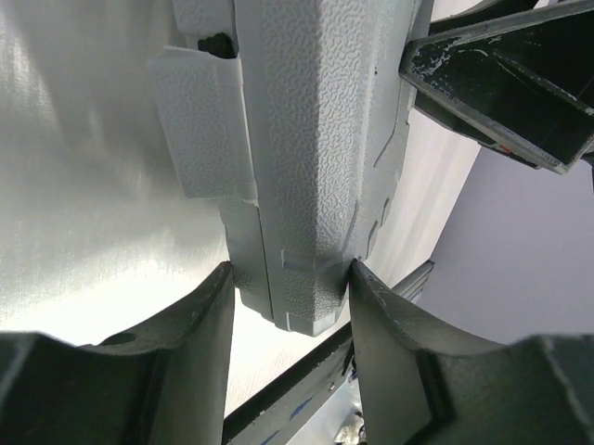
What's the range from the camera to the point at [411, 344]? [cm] approximately 6.5 cm
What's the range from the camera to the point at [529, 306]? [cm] approximately 72.5 cm
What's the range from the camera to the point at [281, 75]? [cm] approximately 7.4 cm
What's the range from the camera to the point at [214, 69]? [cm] approximately 7.8 cm
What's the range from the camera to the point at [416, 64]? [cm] approximately 12.2 cm
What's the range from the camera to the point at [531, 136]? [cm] approximately 14.1 cm
